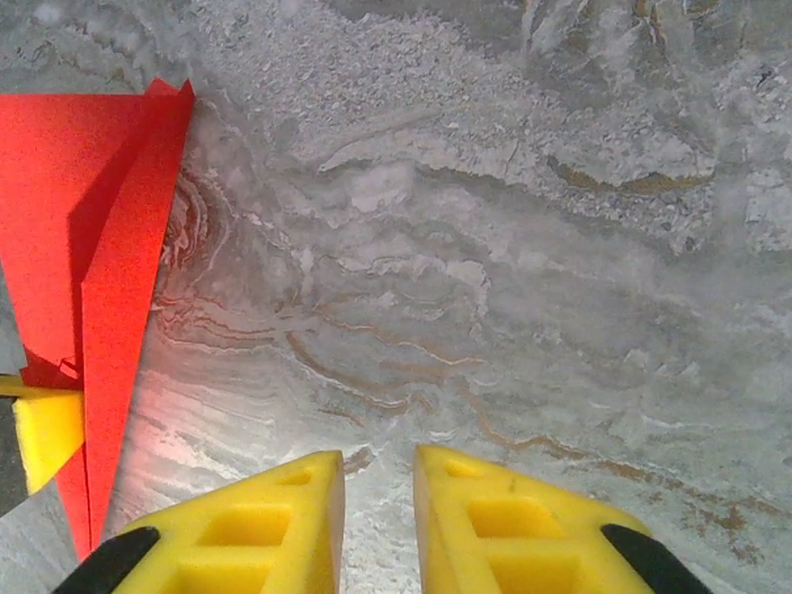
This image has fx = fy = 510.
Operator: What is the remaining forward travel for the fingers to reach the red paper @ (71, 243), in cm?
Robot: 13.3 cm or so.
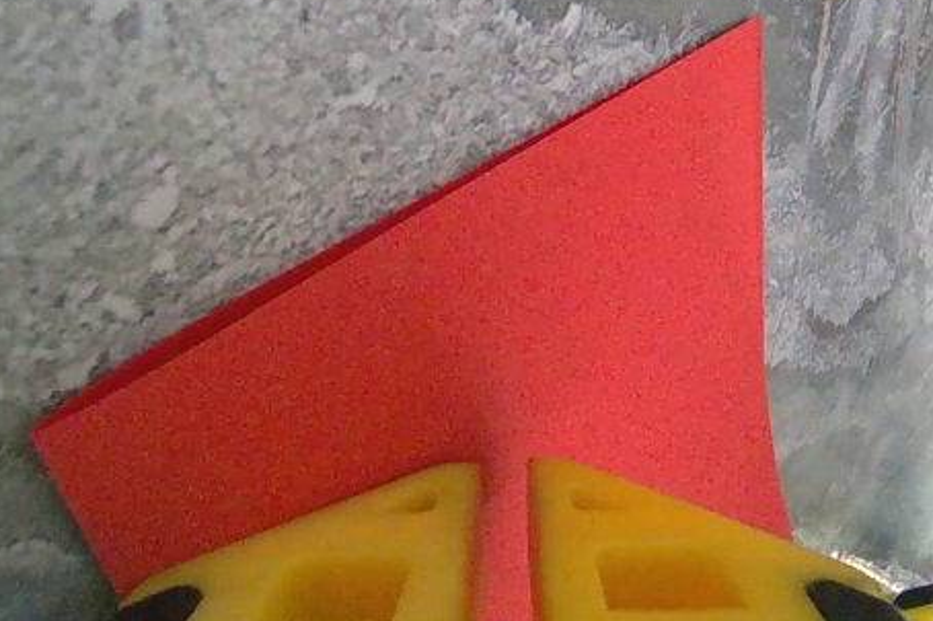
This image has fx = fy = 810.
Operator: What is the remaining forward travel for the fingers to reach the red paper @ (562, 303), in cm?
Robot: 1.1 cm or so.
